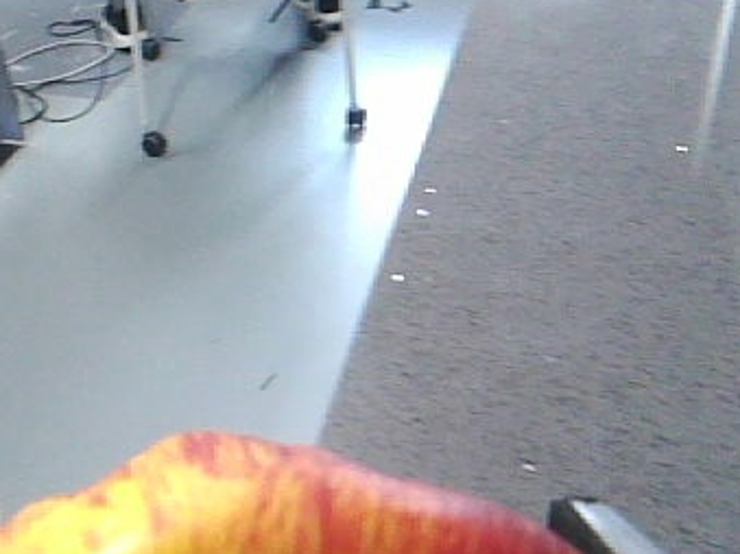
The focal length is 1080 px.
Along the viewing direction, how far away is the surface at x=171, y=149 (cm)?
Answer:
257 cm
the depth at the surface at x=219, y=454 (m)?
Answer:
0.09 m
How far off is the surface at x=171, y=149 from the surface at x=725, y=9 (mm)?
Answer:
1648 mm
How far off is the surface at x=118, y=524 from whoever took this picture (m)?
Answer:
0.09 m
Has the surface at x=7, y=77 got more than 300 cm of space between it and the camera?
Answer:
no
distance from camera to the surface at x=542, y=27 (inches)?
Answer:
44 in
